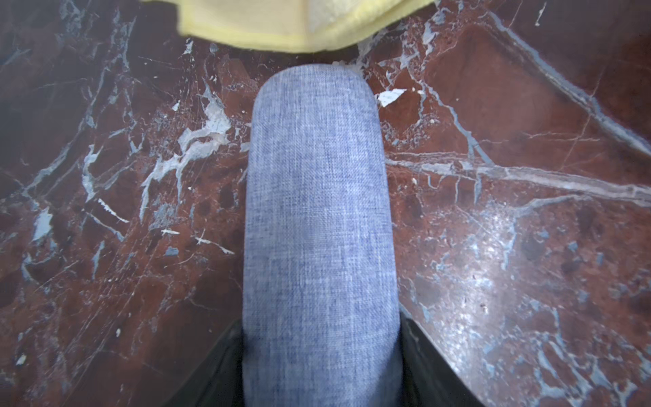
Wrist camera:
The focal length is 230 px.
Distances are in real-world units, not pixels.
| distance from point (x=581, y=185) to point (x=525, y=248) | 0.04 metres |
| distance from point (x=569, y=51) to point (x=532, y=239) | 0.11 metres |
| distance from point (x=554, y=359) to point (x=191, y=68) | 0.26 metres |
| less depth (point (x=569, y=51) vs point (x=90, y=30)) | point (x=569, y=51) |
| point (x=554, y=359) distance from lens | 0.10 metres |
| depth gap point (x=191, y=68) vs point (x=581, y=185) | 0.06 metres |
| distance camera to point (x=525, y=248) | 0.11 metres |
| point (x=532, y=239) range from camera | 0.11 metres |
